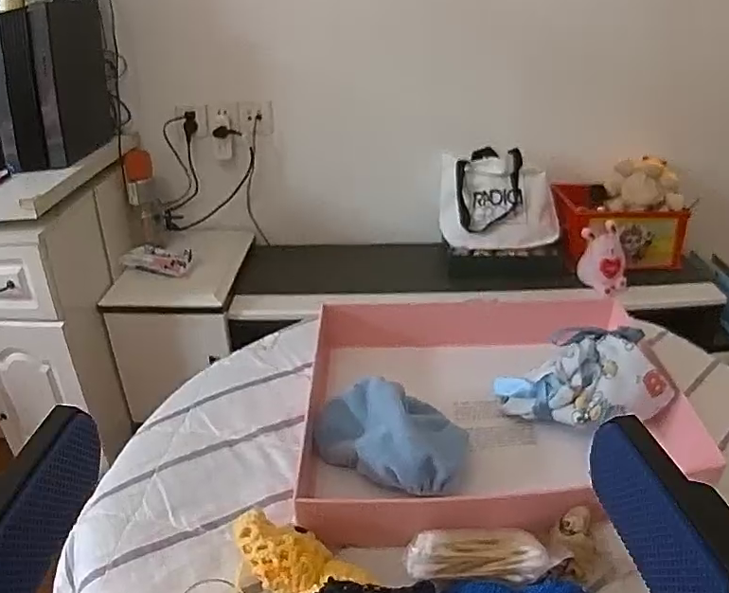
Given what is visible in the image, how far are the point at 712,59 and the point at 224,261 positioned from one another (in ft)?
5.045

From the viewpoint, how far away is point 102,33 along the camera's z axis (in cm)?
144.0

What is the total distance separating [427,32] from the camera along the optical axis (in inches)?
57.92

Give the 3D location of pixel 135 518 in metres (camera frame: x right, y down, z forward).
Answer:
(-0.161, 0.161, 0.384)

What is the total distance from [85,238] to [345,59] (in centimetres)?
81.5

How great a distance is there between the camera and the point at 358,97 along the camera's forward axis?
5.095ft

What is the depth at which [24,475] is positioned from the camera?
0.266 feet

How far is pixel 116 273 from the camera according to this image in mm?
1490

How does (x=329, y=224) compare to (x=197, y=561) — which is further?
(x=329, y=224)

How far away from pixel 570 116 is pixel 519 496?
1456 millimetres

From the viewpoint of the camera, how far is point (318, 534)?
0.368 m

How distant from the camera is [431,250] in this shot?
1.672 metres

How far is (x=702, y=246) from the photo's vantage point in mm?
1744

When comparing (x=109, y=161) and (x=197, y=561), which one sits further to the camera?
(x=109, y=161)

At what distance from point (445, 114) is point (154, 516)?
4.599 feet

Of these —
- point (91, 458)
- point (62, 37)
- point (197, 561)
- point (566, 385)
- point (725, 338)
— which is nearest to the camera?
point (91, 458)

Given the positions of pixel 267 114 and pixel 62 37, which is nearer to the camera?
pixel 62 37

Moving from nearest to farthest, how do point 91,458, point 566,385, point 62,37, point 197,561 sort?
1. point 91,458
2. point 197,561
3. point 566,385
4. point 62,37

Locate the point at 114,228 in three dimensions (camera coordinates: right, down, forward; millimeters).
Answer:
(-663, -172, 1481)

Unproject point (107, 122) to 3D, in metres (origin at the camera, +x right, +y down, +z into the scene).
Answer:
(-0.704, -0.468, 1.481)

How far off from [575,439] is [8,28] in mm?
1414

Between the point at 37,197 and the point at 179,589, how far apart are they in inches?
40.84

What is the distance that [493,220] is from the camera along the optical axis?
1.544m
